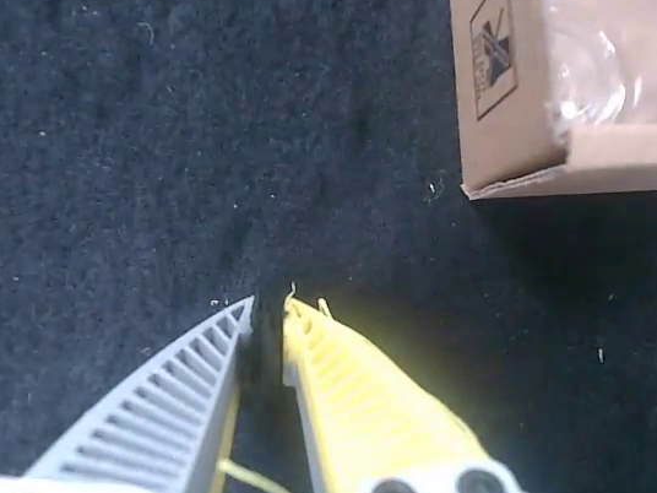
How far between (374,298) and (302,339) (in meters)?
0.04

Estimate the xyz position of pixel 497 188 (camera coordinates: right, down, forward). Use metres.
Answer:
(0.043, -0.015, 0.144)

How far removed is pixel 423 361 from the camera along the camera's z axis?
158mm

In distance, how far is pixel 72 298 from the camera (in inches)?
6.09

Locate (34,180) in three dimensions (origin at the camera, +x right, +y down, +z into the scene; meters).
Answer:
(-0.083, -0.019, 0.156)

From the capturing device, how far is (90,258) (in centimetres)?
15.6

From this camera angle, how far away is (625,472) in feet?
0.52

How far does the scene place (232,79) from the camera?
0.16 m

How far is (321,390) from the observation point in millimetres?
106

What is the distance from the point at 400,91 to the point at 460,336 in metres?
0.07

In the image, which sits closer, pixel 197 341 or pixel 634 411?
pixel 197 341

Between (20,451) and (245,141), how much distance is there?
10.5cm

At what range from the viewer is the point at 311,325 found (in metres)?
0.13

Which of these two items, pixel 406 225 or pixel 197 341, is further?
pixel 406 225

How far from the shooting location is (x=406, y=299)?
0.16 m

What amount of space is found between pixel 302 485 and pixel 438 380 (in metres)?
0.05
